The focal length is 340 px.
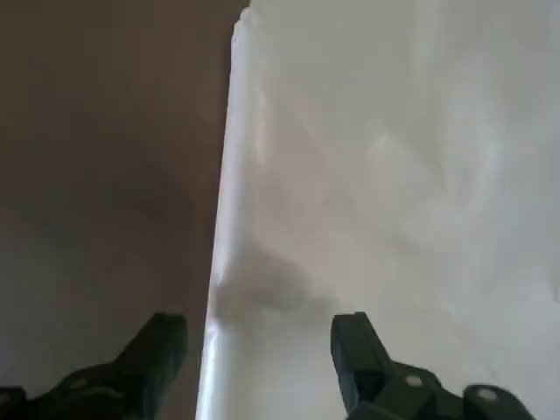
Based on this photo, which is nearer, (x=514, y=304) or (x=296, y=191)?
(x=296, y=191)

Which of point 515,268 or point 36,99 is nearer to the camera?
point 36,99

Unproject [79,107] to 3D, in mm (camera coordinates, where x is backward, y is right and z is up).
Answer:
(-151, -91, 48)

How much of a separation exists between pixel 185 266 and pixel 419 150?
13.6cm

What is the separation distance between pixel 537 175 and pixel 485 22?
0.294 feet

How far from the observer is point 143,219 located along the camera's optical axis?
0.542ft

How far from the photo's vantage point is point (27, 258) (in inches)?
6.30

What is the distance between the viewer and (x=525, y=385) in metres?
0.222

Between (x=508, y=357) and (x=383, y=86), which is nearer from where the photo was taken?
(x=383, y=86)

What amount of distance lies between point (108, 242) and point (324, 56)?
0.453 feet

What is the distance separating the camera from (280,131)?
0.545ft

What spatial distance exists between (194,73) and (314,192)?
8.1 cm

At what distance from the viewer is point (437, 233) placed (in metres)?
0.190

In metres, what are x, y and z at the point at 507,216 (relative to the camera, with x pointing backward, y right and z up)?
(-0.195, 0.131, -0.002)

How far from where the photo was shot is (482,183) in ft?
0.617

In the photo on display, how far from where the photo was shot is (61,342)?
0.170 m

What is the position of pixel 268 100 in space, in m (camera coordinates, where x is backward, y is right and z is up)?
(-0.162, -0.007, 0.054)

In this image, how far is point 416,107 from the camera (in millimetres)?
173

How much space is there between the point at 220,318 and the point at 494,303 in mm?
165

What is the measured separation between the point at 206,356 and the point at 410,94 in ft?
0.576

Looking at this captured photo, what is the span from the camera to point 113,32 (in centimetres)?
14.7
